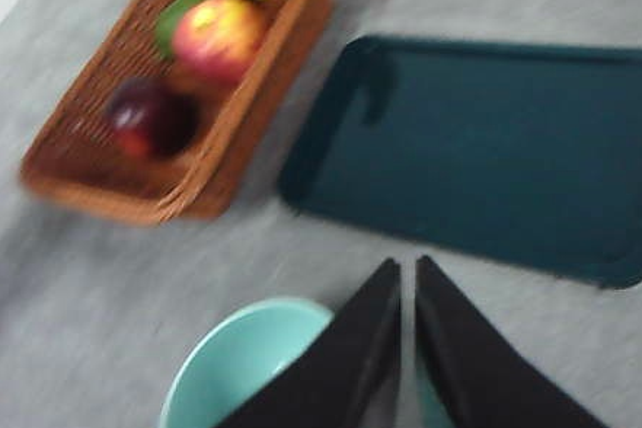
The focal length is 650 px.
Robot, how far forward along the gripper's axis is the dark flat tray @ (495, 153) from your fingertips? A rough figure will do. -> 29 cm forward.
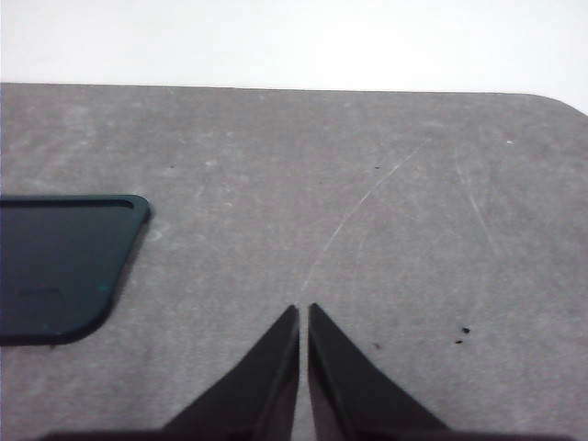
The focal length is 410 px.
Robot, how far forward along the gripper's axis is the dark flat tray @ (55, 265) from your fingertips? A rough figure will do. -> 16 cm forward.
